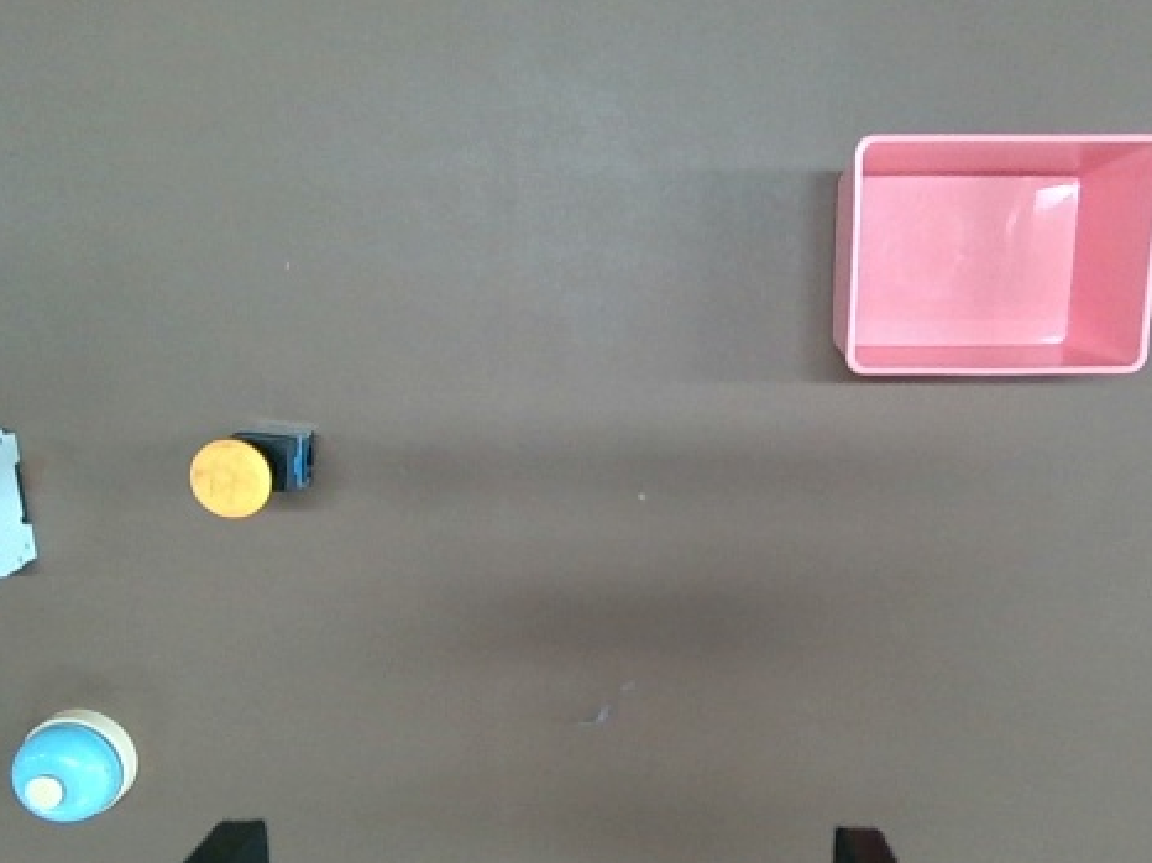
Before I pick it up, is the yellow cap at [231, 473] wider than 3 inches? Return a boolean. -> False
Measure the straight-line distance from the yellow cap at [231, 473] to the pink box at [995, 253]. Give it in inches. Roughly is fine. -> Roughly 16 inches.
